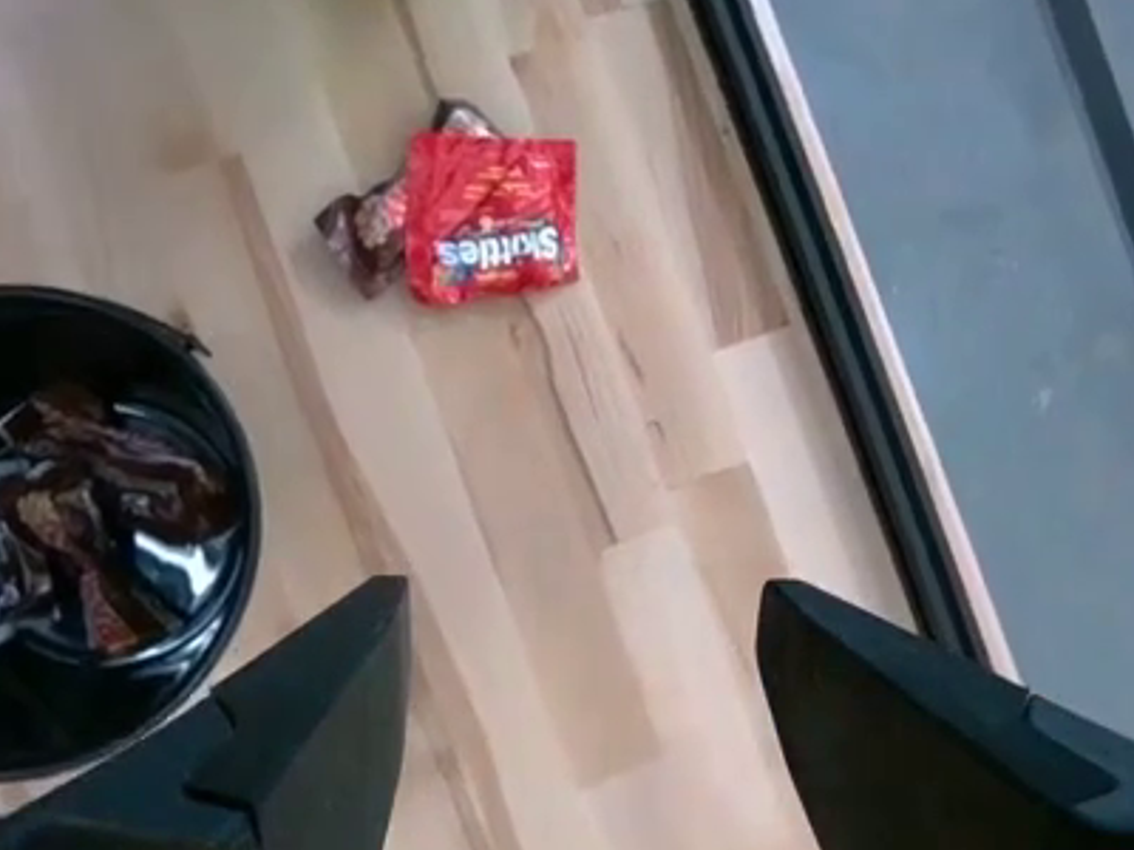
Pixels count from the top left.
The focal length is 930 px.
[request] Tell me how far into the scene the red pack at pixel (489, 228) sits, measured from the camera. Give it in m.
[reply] 0.408 m
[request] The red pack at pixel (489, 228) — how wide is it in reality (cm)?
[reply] 7.8 cm
